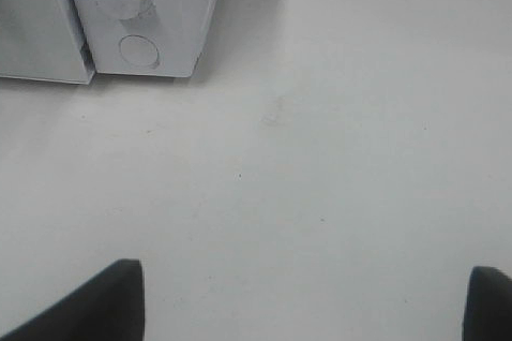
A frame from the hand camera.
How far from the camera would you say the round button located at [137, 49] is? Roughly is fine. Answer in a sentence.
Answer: The round button located at [137, 49] sits about 50 centimeters away.
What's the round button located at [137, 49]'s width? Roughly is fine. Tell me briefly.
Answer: Something like 3 centimeters.
